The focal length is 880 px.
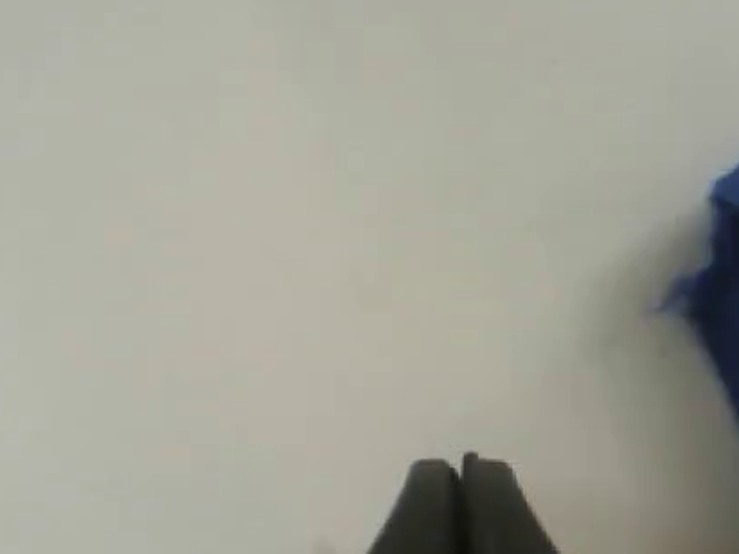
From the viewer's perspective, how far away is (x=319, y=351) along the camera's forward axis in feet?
0.550

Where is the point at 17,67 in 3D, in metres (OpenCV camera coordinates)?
(-0.062, -0.037, 0.164)

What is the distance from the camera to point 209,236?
6.55 inches

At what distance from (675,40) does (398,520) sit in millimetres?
124

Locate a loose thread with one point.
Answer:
(678,297)

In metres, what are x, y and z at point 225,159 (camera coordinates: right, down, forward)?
(-0.026, -0.022, 0.167)

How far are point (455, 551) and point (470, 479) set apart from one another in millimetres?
17

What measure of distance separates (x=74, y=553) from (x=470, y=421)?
0.245 feet

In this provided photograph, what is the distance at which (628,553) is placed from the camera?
0.171 metres

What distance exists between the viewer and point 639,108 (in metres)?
0.174

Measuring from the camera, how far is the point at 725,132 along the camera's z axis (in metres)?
0.174

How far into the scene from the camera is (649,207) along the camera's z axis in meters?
0.173

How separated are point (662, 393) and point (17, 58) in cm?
13.5

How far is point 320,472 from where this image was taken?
0.549ft

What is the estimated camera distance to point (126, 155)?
0.165 metres
